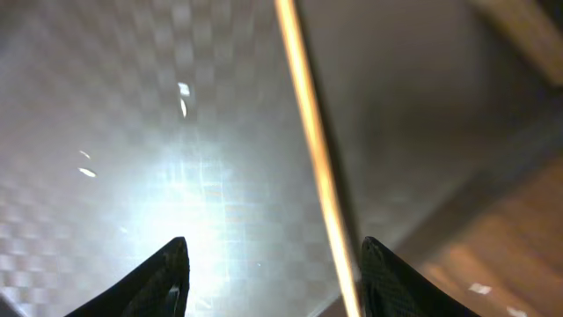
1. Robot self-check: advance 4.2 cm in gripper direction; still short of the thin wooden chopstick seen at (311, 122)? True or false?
true
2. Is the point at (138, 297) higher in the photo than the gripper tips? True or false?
false
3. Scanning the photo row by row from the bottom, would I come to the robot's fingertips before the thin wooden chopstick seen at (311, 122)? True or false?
true
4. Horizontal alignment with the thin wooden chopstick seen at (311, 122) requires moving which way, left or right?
right
